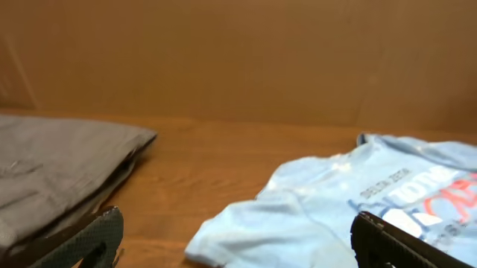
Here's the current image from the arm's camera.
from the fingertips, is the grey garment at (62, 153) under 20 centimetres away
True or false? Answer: false
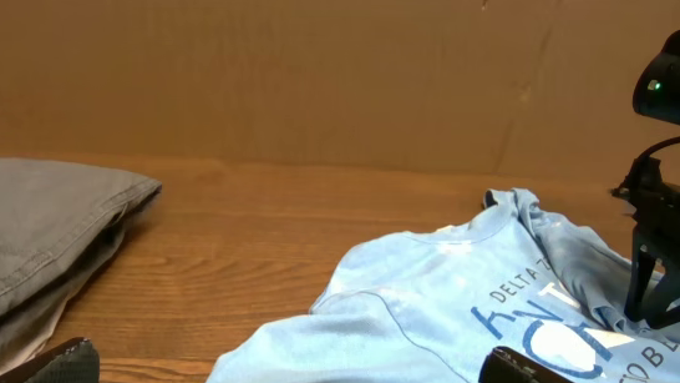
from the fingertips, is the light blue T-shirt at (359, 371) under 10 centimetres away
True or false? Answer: false
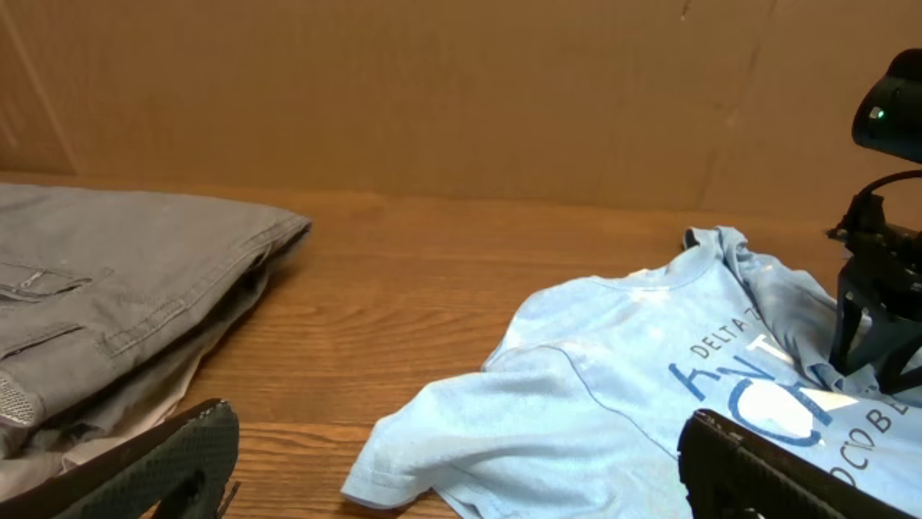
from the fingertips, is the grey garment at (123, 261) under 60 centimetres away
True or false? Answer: true
